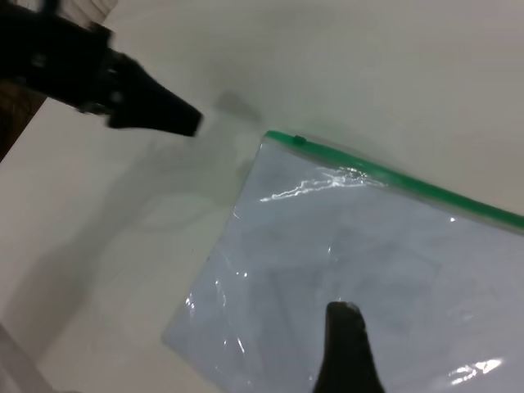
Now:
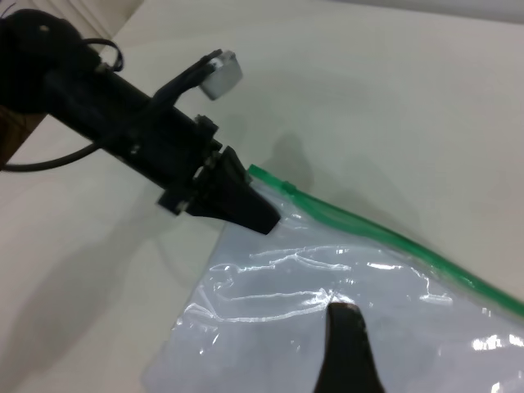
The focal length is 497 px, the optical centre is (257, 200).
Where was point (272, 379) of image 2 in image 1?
[289, 312]
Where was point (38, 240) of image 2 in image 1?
[56, 208]
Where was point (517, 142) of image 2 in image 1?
[515, 71]
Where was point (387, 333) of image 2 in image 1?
[397, 260]
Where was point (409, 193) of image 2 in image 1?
[413, 129]
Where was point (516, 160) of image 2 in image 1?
[514, 88]
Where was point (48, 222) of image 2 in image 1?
[64, 191]
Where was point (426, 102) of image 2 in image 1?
[426, 42]
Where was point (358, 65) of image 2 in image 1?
[356, 14]
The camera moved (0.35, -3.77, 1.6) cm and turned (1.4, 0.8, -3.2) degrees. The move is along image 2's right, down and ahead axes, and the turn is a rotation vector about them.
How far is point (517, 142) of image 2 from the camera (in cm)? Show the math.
Match in image 1: (515, 71)
Lens distortion: small
Corrected for the turn = (515, 71) rotated by (-1.4, -0.8, 3.2) degrees = (511, 99)
Shift in y = 99 - 142 = -43 px
Pixels from centre = 99 - 200 = -101 px
Depth = (focal length * move down - pixels from centre * move ahead) / shift = (497 * (-3.77) - (-101) * 1.6) / (-43) = (-1873.69 - (-161.6)) / (-43) = -1712.09 / (-43) = 39.8 cm
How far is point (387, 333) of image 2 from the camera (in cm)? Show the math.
Match in image 1: (397, 260)
Lens distortion: small
Corrected for the turn = (397, 260) rotated by (-1.4, -0.8, 3.2) degrees = (386, 280)
Shift in y = 280 - 333 = -53 px
Pixels from centre = 280 - 200 = 80 px
Depth = (focal length * move down - pixels from centre * move ahead) / shift = (497 * (-3.77) - 80 * 1.6) / (-53) = (-1873.69 - 128) / (-53) = -2001.69 / (-53) = 37.8 cm
